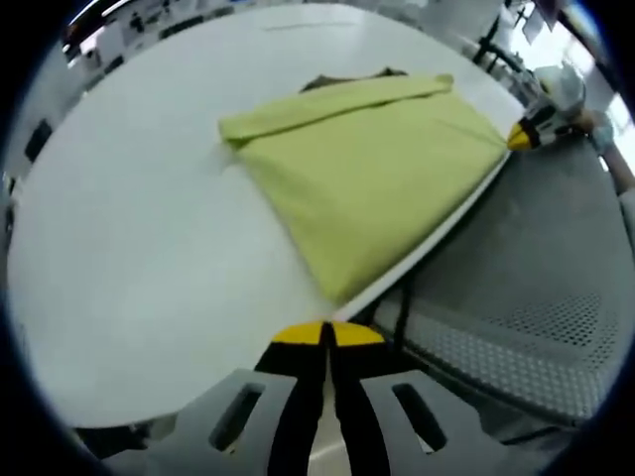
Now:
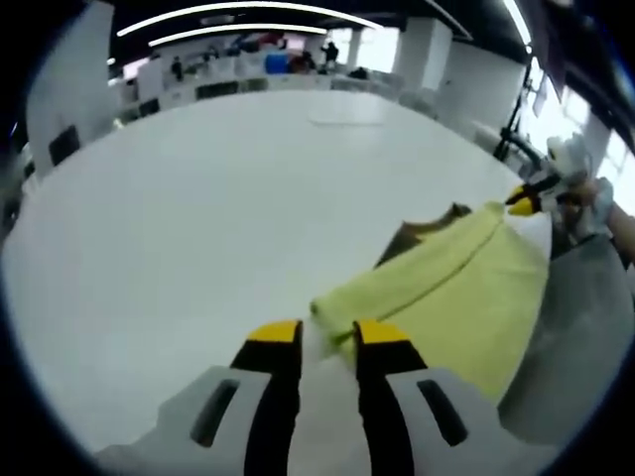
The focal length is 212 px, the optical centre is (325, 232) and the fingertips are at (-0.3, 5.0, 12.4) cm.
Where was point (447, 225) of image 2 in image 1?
[372, 79]
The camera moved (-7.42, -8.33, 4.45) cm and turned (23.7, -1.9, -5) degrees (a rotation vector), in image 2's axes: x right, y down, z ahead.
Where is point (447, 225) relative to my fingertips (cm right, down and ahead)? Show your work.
Same point in image 1: (372, 79)
Lens distortion: too large to triangulate
Depth ≈ 24.3 cm
Right of the camera ≈ 16.0 cm
Down from the camera ≈ -0.9 cm
From the fingertips = (right, down, depth) − fingertips = (16.0, -0.9, 24.3) − (-0.3, 5.0, 12.4) = (16.3, -5.9, 11.9) cm
Would the fingertips close on that exact spot? no
